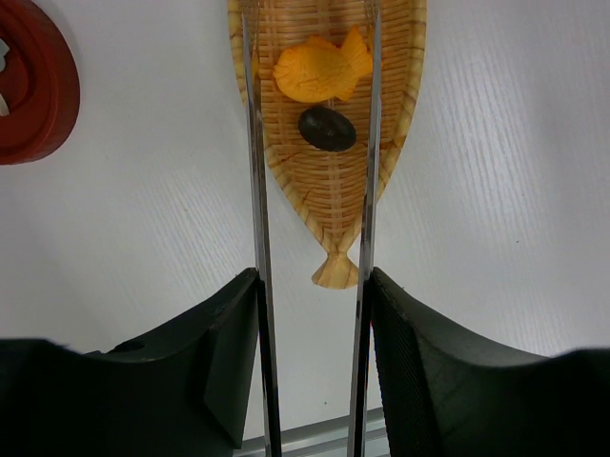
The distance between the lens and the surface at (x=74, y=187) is 27 centimeters.
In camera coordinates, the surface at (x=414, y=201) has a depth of 26 centimeters.
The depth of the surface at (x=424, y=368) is 7 centimeters.
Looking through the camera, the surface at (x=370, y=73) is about 23 centimeters away.
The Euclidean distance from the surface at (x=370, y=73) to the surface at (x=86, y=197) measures 22 centimeters.
